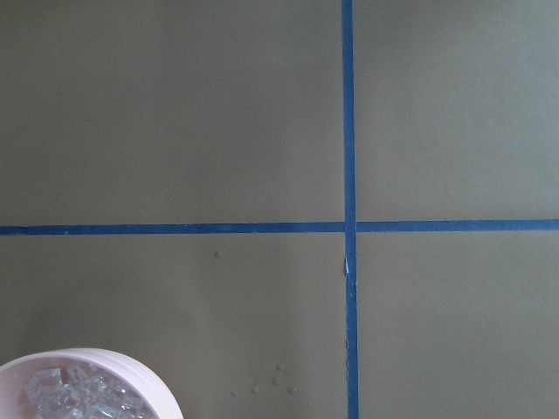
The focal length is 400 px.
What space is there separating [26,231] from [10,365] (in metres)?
0.155

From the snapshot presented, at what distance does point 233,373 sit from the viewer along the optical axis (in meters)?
0.394

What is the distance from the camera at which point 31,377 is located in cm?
36.6

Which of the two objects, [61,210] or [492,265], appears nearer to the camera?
[492,265]

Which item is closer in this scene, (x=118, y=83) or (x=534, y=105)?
(x=534, y=105)

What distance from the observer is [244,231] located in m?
0.398

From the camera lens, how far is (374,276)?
383 mm

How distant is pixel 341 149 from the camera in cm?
39.0

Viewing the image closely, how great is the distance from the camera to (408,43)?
1.269 ft

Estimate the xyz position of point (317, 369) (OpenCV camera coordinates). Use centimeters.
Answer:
(3.5, 15.4, 38.6)

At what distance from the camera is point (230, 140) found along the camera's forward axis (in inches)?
15.85

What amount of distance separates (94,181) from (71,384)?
19.5 centimetres

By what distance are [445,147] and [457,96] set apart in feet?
0.164

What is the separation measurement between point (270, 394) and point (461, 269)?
0.711ft

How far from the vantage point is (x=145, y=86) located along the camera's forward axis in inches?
16.29

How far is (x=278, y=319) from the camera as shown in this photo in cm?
39.1

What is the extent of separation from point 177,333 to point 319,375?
5.68 inches

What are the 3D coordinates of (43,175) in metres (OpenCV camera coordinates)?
(-0.249, -0.034, 0.423)

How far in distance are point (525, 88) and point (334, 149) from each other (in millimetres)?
184

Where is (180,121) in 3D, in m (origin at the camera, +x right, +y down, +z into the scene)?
(-0.101, -0.087, 0.409)

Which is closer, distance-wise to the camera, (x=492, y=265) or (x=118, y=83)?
(x=492, y=265)
